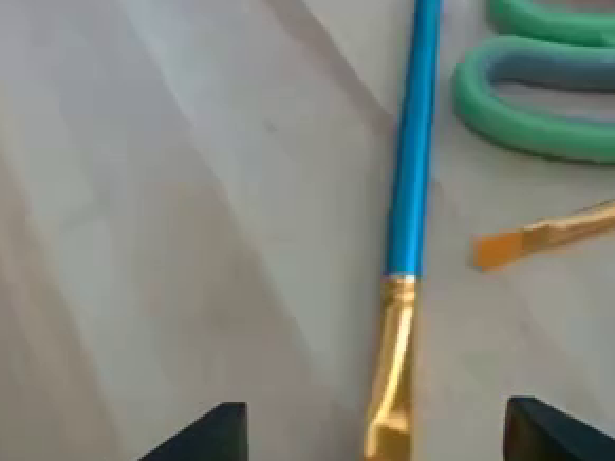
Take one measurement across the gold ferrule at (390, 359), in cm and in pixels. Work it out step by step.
Actual size ≈ 3.9 cm
Edge pixels: (387, 459), (394, 275)
Apparent size = sqrt((394 - 387)^2 + (459 - 275)^2) = 184 px
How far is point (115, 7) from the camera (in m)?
0.198
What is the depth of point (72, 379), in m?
0.145
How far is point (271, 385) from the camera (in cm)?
14.2
